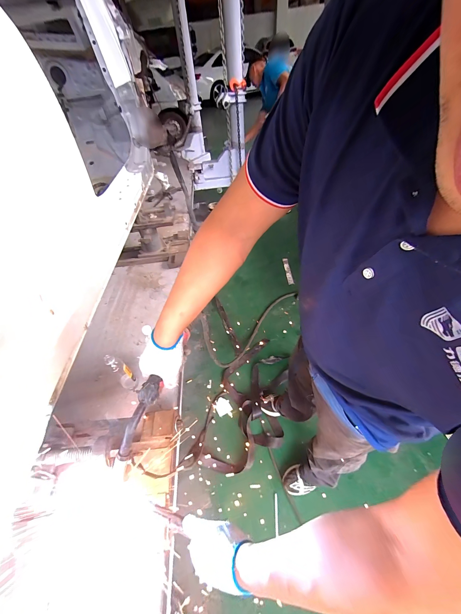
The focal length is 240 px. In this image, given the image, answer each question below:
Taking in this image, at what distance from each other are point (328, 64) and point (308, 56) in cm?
2.7

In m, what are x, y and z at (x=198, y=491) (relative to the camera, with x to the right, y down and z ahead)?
(-0.137, 0.787, 1.016)

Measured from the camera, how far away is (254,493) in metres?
1.050

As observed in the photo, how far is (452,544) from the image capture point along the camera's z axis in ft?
0.689

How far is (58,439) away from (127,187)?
1035 mm

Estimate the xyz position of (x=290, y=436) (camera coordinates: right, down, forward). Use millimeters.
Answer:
(294, 639, 1177)

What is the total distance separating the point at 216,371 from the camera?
1.502 meters

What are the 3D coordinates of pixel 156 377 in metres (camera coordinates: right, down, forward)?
(-0.147, 0.140, 0.476)

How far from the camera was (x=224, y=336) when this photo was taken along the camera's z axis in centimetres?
165.6

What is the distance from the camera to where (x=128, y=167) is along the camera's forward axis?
1253mm

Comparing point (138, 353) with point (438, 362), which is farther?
point (138, 353)

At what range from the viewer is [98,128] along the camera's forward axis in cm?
160.6

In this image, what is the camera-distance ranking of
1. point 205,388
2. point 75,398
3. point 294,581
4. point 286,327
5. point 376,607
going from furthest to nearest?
1. point 286,327
2. point 205,388
3. point 75,398
4. point 294,581
5. point 376,607

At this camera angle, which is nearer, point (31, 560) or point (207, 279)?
point (207, 279)

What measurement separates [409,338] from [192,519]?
0.489 metres

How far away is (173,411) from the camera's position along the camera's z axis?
0.800 m

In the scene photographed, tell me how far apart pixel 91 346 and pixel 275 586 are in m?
1.037

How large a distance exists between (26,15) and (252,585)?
221.7cm

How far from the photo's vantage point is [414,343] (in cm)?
22.6

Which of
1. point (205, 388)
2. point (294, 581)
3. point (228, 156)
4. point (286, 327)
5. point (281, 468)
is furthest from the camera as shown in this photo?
point (228, 156)

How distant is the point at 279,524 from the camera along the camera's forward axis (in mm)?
1025

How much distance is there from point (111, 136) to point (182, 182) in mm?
519
